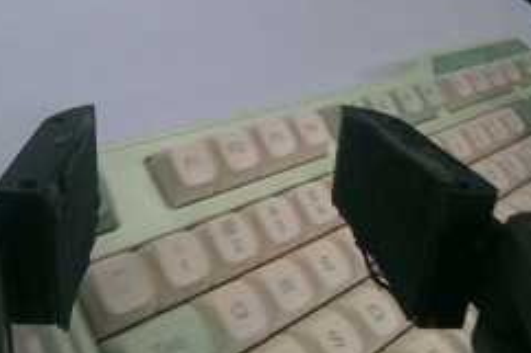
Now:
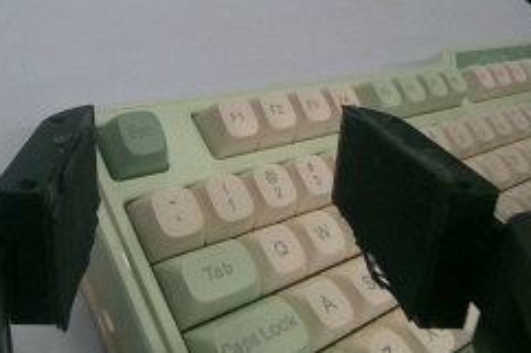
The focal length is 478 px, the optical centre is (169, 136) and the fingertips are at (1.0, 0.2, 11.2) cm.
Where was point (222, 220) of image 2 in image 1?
[175, 285]
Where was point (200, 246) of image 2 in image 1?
[152, 315]
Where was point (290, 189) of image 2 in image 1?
[249, 239]
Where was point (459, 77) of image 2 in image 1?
[434, 88]
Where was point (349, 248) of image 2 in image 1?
[315, 298]
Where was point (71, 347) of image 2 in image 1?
out of view
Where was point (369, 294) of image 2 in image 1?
out of view
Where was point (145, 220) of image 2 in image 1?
[89, 295]
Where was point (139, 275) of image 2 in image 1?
out of view
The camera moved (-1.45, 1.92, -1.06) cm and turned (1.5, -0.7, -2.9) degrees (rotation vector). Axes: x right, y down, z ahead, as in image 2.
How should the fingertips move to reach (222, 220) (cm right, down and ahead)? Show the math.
In image 1: (175, 285)
Lens distortion: small
Corrected for the turn = (175, 285) rotated by (-1.5, 0.7, 2.9) degrees = (173, 299)
Shift in y = 299 - 220 = 79 px
Pixels from centre = 299 - 136 = 163 px
Depth = (focal length * move down - pixels from centre * move ahead) / shift = (478 * 1.92 - 163 * (-1.06)) / 79 = (917.76 - (-172.78)) / 79 = 1090.54 / 79 = 13.8 cm
Right of the camera = (x - centre x) * depth / focal length = (222 - 169) * 13.8 / 478 = 1.5 cm
Down from the camera = (y - centre y) * depth / focal length = (220 - 136) * 13.8 / 478 = 2.4 cm
From the fingertips = (right, down, depth) - fingertips = (1.5, 2.4, 13.8) - (1.0, 0.2, 11.2) = (0.5, 2.2, 2.6) cm
Between the fingers? no
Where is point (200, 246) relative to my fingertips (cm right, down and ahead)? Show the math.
In image 1: (152, 315)
Lens distortion: small
Corrected for the turn = (152, 315) rotated by (-1.5, 0.7, 2.9) degrees = (148, 328)
Shift in y = 328 - 246 = 82 px
Pixels from centre = 328 - 136 = 192 px
Depth = (focal length * move down - pixels from centre * move ahead) / shift = (478 * 1.92 - 192 * (-1.06)) / 82 = (917.76 - (-203.52)) / 82 = 1121.28 / 82 = 13.7 cm
Right of the camera = (x - centre x) * depth / focal length = (200 - 169) * 13.7 / 478 = 0.9 cm
Down from the camera = (y - centre y) * depth / focal length = (246 - 136) * 13.7 / 478 = 3.2 cm
From the fingertips = (right, down, depth) - fingertips = (0.9, 3.2, 13.7) - (1.0, 0.2, 11.2) = (-0.1, 3.0, 2.5) cm
Between the fingers? no
